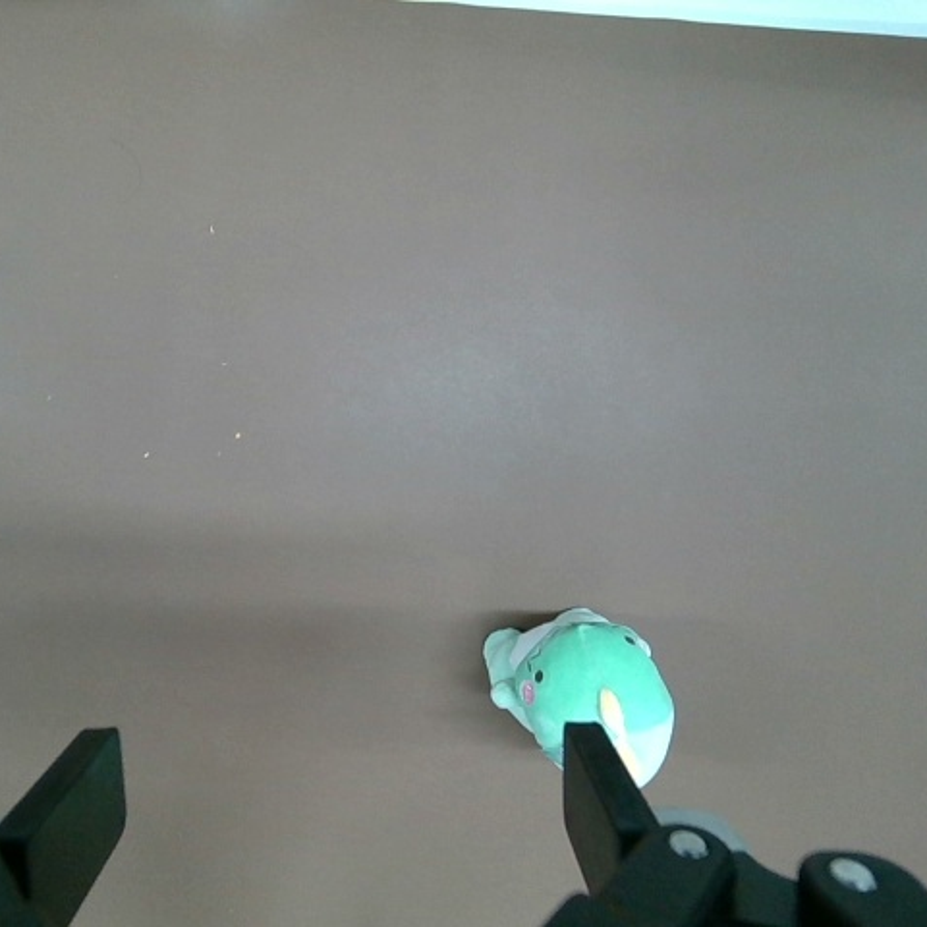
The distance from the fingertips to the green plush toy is 36.9cm.
